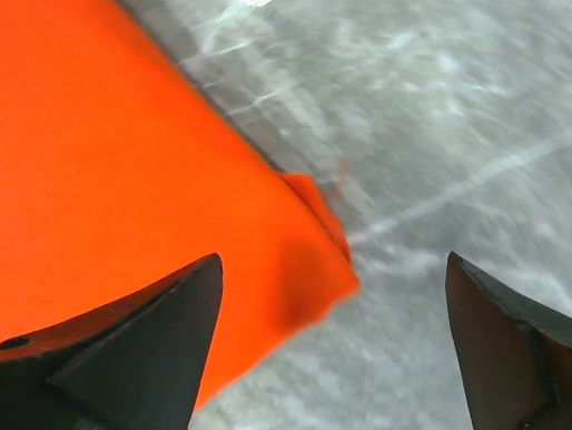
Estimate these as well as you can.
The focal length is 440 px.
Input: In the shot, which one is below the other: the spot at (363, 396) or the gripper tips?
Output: The spot at (363, 396).
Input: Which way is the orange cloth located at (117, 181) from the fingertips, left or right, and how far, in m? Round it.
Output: Left 0.10 meters.
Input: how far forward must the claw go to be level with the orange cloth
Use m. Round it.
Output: 0.05 meters.
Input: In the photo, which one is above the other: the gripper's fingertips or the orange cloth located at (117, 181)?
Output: The orange cloth located at (117, 181).
